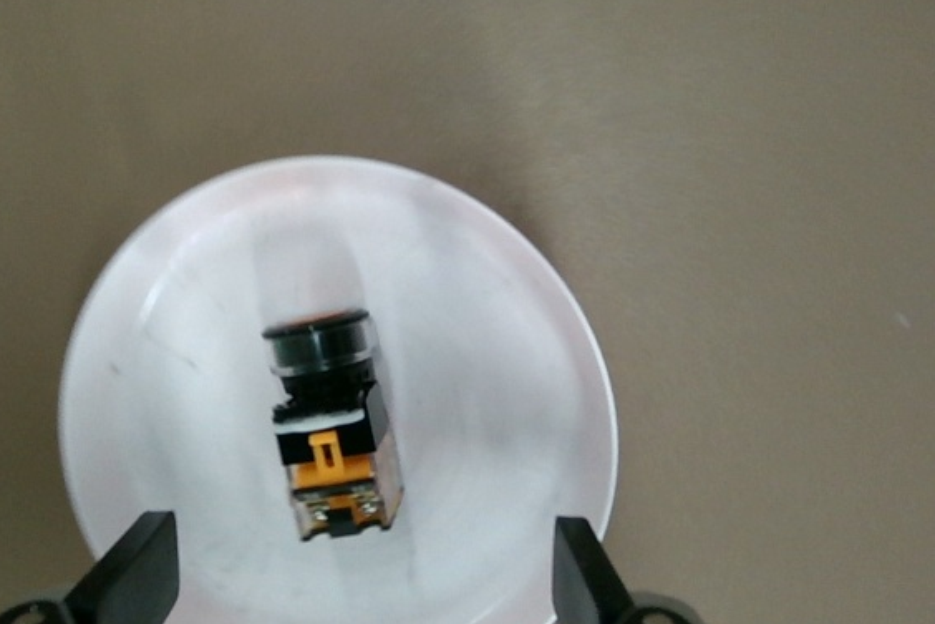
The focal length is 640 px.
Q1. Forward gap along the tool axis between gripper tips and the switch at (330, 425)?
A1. About 2.7 cm

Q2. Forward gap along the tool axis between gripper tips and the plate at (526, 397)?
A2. About 5.0 cm

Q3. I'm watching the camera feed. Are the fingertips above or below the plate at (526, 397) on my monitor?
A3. Below

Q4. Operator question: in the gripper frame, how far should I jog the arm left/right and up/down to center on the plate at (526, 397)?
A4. Right 4.8 cm and up 2.1 cm

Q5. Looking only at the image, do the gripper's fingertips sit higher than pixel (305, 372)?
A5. No

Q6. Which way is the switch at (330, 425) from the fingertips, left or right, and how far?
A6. Left 1.3 cm

